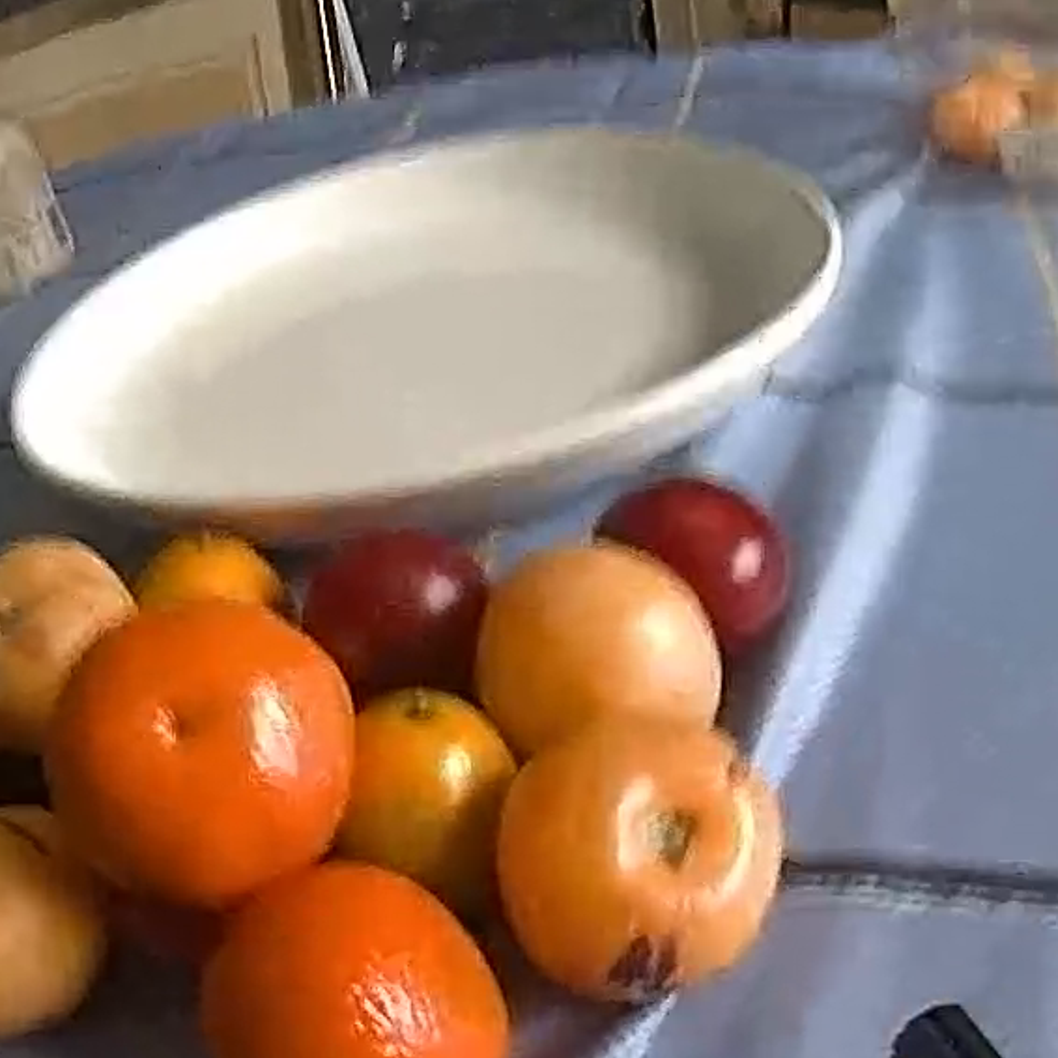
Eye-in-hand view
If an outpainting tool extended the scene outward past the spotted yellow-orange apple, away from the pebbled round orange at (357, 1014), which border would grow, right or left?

right

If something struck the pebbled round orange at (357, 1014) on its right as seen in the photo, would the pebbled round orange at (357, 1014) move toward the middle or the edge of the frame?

the edge

